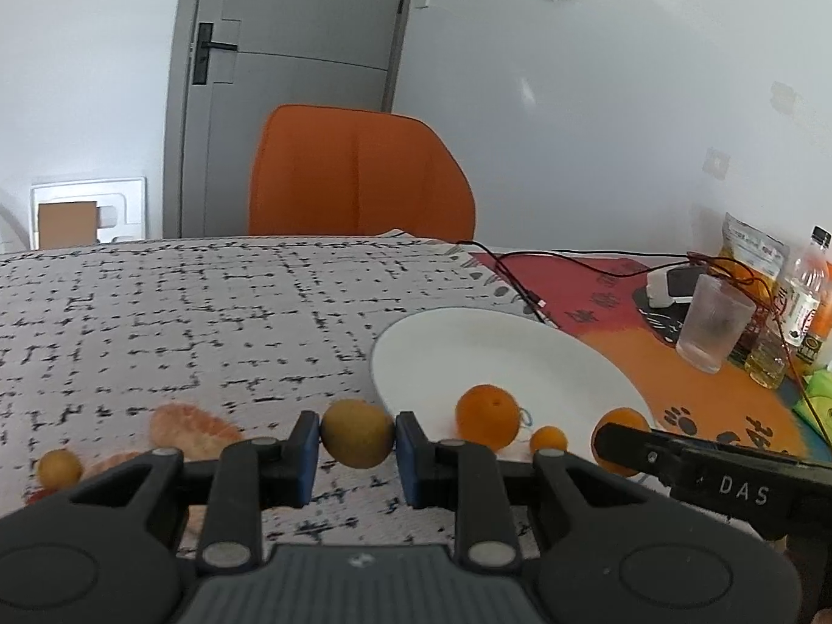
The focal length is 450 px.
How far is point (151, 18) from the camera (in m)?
1.214
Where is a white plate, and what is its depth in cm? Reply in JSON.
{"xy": [414, 347], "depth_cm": 32.9}
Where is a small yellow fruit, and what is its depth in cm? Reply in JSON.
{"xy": [59, 467], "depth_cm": 18.5}
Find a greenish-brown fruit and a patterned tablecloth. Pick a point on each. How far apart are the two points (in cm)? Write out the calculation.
Greenish-brown fruit: pixel (357, 433), depth: about 13.7 cm
Patterned tablecloth: pixel (122, 322), depth: about 33.3 cm
Offset in the image plane: about 19.5 cm
Depth offset = 33.3 - 13.7 = 19.6 cm
Straight-line distance = sqrt(offset in the image plane^2 + depth offset^2) = sqrt(19.5^2 + 19.6^2) = 27.6 cm
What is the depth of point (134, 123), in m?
1.388
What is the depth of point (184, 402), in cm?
27.3
